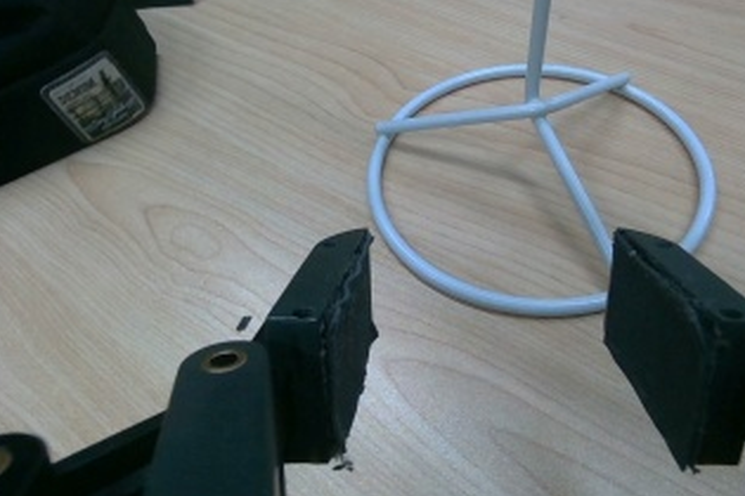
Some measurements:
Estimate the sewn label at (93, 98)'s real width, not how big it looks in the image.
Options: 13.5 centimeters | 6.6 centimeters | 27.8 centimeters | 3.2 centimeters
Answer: 3.2 centimeters
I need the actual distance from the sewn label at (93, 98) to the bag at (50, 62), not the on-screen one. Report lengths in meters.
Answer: 0.019 meters.
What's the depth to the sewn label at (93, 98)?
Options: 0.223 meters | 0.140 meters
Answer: 0.223 meters
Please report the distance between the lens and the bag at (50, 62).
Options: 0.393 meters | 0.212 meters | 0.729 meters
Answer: 0.212 meters
